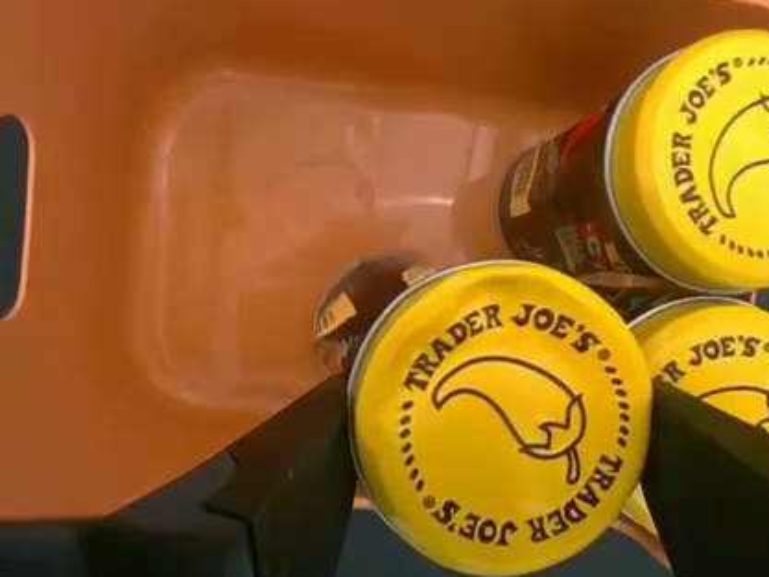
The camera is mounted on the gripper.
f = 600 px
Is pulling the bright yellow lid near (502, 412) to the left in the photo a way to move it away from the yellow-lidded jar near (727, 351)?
Yes
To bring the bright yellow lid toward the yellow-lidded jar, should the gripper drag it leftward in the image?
No
